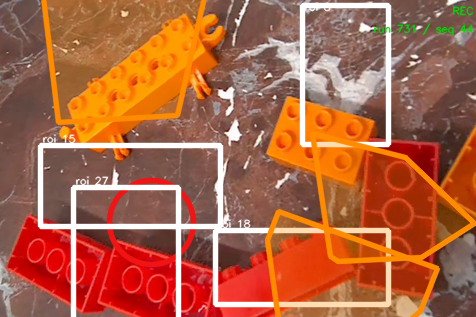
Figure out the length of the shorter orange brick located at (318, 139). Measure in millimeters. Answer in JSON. {"answer_mm": 47}
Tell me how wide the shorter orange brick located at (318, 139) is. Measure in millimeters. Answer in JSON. {"answer_mm": 32}
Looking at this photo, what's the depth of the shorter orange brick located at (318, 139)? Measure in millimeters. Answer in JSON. {"answer_mm": 236}
